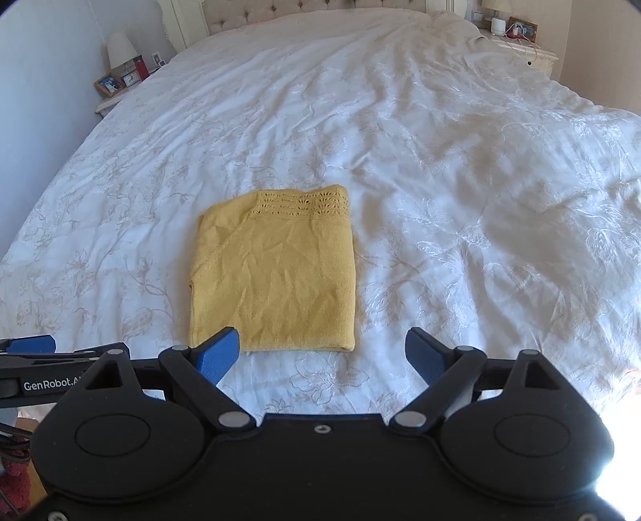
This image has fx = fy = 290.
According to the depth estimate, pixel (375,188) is 44.4cm from the camera.
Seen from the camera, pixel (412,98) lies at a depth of 59.5cm.
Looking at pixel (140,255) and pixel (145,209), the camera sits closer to pixel (140,255).
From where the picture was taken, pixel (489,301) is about 31.0cm away.
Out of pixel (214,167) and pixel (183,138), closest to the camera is pixel (214,167).
